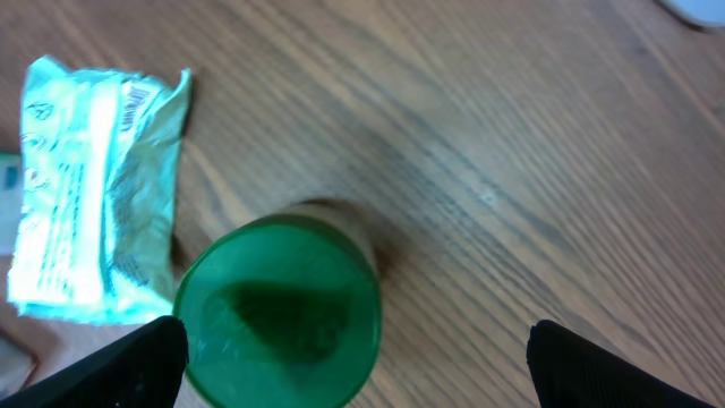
How far is the point at 133,192 from where the picture was taken, in cm? A rough figure will do.

17 cm

Depth ordering question: the point at 102,365 in front of the point at 613,247 relative to the camera?

yes

Is the point at 555,175 farther from the camera than the point at 194,375, or is it the other way around?

the point at 555,175

